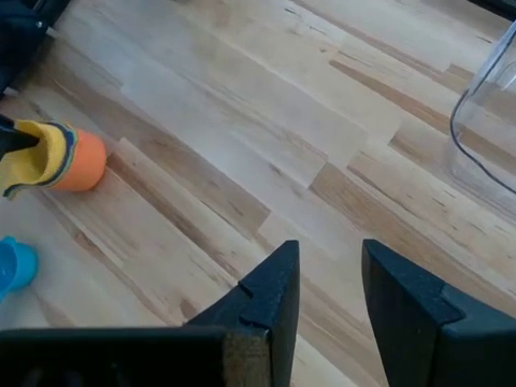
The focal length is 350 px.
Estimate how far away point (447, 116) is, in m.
0.371
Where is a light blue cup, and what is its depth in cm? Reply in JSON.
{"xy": [6, 261], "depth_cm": 43.9}
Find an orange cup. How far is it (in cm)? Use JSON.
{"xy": [83, 175], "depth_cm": 43.1}
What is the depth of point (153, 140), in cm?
45.0
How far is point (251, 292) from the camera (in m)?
0.070
